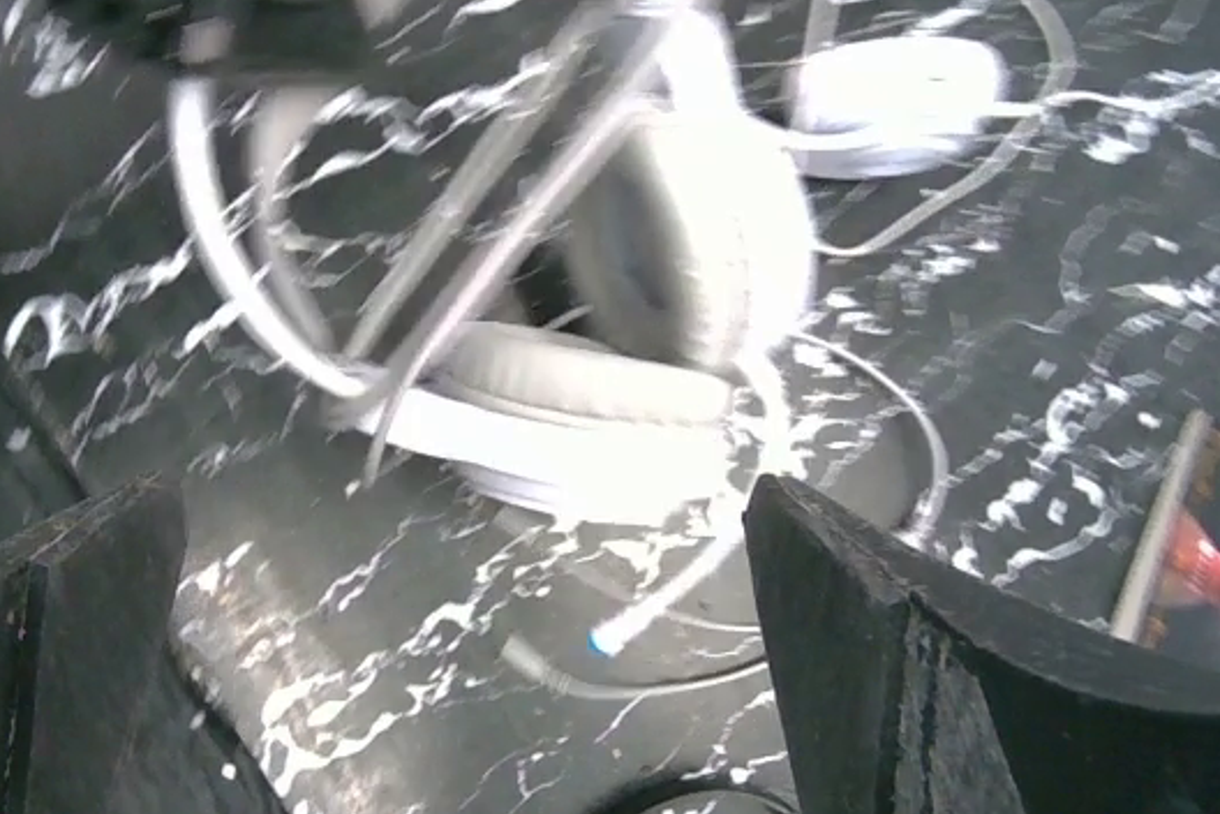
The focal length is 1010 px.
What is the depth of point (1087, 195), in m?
0.508
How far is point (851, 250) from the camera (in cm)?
49.1
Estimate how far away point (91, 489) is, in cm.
45.5
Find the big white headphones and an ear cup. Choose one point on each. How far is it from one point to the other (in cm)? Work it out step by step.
Big white headphones: at (571, 424), depth ~ 32.0 cm
Ear cup: at (537, 373), depth ~ 32.1 cm
Offset in the image plane ~ 2.0 cm
Depth offset = 32.1 - 32.0 = 0.1 cm
Total distance = sqrt(offset in the image plane**2 + depth offset**2) = sqrt(2.0**2 + 0.1**2) = 2.0 cm
